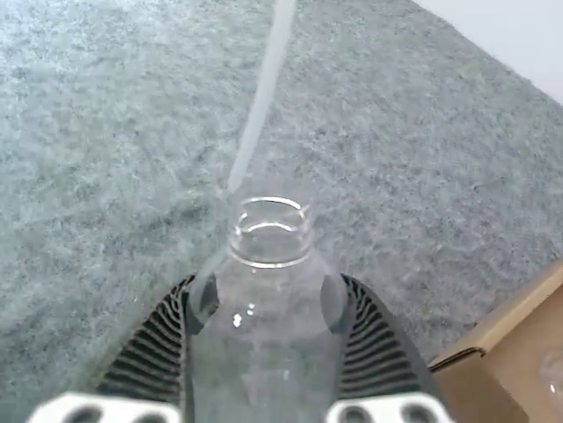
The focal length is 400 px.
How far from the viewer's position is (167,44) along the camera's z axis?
1.047 feet

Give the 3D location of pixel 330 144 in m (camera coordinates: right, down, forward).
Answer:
(0.029, -0.049, 0.286)

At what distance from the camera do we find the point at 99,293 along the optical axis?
0.626 feet

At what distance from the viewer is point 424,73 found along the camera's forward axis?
1.219 ft

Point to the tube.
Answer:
(262, 84)

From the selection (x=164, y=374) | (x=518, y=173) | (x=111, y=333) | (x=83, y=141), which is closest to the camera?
(x=164, y=374)

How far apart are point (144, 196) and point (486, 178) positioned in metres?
0.24

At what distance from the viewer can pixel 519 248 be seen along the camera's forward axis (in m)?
0.26

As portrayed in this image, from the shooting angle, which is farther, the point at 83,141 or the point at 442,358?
the point at 83,141

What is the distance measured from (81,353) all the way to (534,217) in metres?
0.29

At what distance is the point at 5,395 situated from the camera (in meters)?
0.16

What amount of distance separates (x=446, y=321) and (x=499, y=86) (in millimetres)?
271

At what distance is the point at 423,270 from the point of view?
0.24 metres

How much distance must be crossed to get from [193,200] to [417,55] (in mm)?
280

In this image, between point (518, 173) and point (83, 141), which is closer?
point (83, 141)

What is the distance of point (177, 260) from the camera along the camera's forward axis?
0.685 feet

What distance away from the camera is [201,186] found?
24.0 cm

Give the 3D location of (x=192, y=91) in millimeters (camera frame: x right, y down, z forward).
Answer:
(-71, -89, 291)
